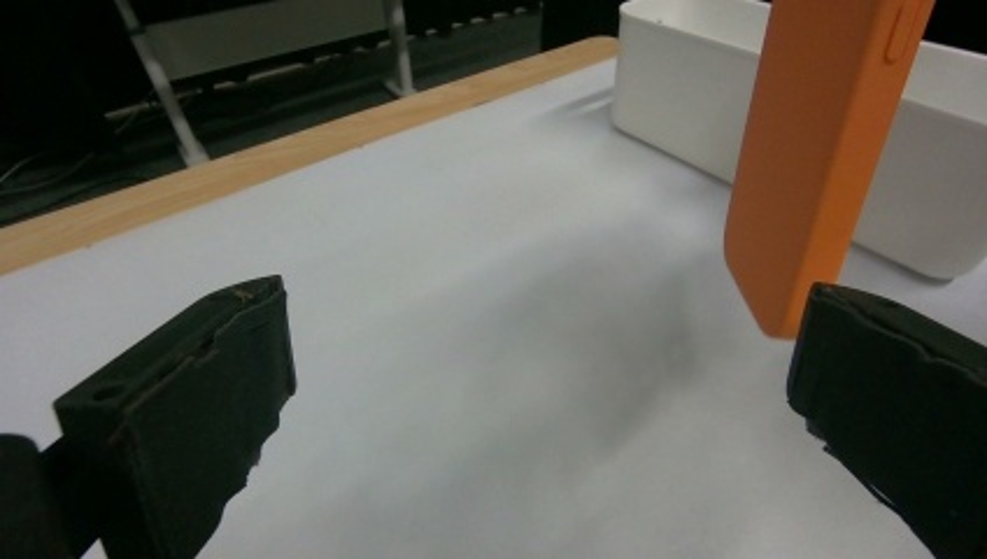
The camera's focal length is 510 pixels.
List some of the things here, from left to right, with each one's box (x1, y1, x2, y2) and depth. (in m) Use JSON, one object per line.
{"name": "white plastic bin", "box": [612, 0, 987, 280], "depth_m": 0.344}
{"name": "orange rectangular box", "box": [724, 0, 933, 338], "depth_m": 0.141}

